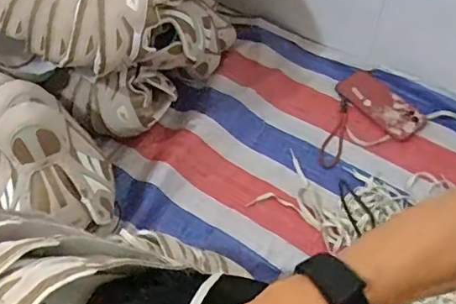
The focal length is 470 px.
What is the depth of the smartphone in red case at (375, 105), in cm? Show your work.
Edges: (348, 76), (417, 133)
Physical size ~ 16.4 cm
Size in the image = sqrt((417 - 348)**2 + (133 - 76)**2) = 89 px
Depth = focal length * physical size / size in the image = 470 * 16.4 / 89 = 86.6 cm
